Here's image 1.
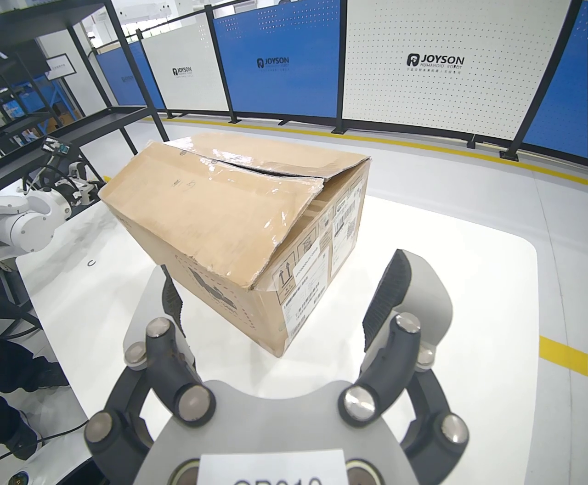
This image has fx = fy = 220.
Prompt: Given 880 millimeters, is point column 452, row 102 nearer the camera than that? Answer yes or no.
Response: no

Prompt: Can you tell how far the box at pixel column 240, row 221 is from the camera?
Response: The depth is 205 millimeters.

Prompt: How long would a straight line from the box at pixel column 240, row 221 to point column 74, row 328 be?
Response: It's about 369 millimeters.

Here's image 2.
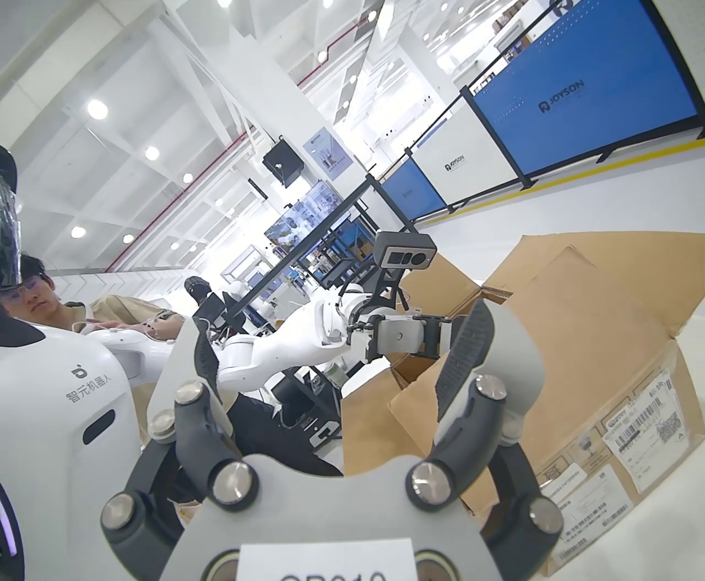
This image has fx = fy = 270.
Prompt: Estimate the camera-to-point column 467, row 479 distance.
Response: It's about 64 millimeters away.

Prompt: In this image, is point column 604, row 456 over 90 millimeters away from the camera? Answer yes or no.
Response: yes

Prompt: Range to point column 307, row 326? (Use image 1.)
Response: Maybe 315 millimeters.

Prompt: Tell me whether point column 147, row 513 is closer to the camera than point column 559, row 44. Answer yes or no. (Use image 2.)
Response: yes

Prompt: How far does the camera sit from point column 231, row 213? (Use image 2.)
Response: Estimated at 5978 millimeters.

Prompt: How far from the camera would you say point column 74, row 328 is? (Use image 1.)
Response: About 355 millimeters from the camera.

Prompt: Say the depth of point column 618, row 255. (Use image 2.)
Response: Approximately 289 millimeters.

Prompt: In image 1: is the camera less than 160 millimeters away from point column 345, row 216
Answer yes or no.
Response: no

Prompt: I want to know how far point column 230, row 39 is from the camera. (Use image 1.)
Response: 2234 millimeters.

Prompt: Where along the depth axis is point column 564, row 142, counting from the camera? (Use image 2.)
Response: I'd estimate 2084 millimeters.

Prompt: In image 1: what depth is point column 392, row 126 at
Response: That's 2065 millimeters.

